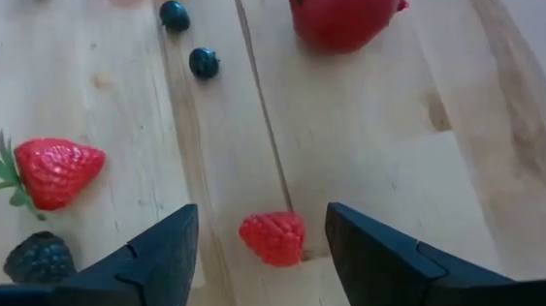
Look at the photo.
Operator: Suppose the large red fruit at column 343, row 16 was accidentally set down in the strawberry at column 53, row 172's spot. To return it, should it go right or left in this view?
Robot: right
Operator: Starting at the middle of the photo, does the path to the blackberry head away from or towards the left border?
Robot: towards
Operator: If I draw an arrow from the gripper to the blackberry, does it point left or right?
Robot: left
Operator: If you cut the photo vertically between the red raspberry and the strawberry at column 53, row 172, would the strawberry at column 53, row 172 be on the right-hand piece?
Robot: no
